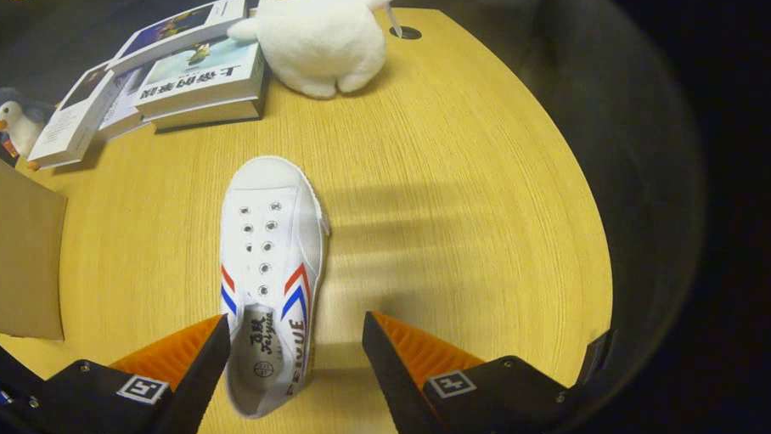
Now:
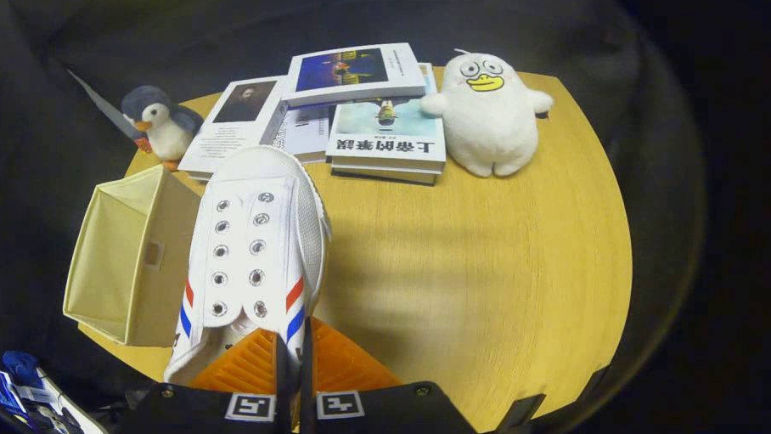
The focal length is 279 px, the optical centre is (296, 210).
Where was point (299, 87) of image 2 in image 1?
[124, 54]
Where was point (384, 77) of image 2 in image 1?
[201, 23]
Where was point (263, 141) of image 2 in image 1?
[91, 115]
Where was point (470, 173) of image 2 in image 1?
[308, 96]
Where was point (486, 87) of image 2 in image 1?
out of view
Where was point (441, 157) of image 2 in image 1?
[247, 77]
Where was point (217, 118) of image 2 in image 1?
[64, 105]
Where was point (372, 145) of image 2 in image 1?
[173, 85]
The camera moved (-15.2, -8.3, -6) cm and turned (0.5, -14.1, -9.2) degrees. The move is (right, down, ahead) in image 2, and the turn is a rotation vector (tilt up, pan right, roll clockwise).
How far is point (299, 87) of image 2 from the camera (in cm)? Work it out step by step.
In image 1: (124, 54)
Lens distortion: too large to triangulate
Depth ≈ 43.8 cm
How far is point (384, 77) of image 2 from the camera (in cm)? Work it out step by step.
In image 1: (201, 23)
Lens distortion: too large to triangulate
Depth ≈ 39.2 cm
